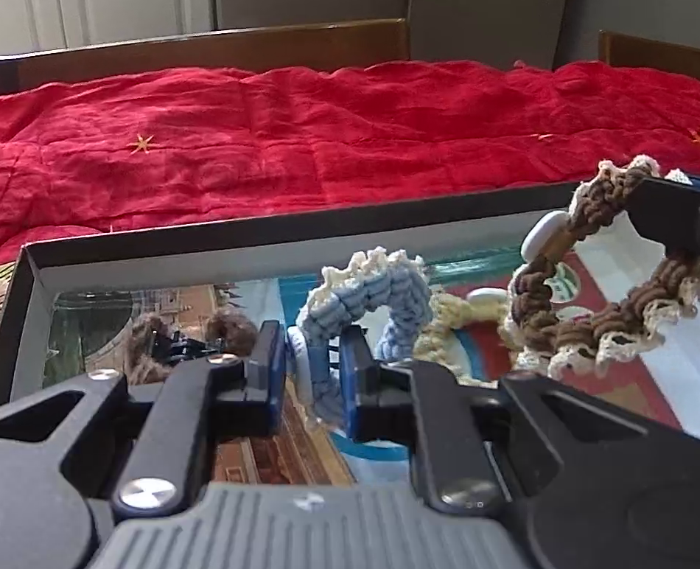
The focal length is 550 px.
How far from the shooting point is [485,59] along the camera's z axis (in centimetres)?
132.1

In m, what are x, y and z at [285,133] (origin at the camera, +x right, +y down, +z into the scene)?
(-0.043, -0.102, 0.358)

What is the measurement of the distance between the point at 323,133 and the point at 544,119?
17.9cm

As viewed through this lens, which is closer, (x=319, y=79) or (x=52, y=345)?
(x=52, y=345)

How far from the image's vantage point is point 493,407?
9.4cm

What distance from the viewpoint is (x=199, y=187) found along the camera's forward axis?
0.309 metres

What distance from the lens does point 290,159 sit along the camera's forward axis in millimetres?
327

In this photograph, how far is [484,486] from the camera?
67 millimetres

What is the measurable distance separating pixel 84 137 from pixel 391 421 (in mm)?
325

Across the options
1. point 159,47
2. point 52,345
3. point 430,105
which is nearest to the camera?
point 52,345

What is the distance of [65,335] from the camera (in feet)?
0.712

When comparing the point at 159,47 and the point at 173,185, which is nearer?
the point at 173,185

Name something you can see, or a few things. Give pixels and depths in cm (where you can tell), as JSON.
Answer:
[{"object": "blue scrunchie", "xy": [376, 295], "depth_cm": 15.1}, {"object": "brown scrunchie", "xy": [596, 317]}, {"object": "box", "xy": [37, 317], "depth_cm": 21.0}]

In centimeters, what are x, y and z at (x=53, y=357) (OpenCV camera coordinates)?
(-12.5, 3.5, 20.9)

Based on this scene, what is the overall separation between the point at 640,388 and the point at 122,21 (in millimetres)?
1592

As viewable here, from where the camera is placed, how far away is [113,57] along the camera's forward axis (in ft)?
1.535

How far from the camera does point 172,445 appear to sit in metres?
0.075

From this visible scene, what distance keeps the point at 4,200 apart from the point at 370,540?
1.044 feet
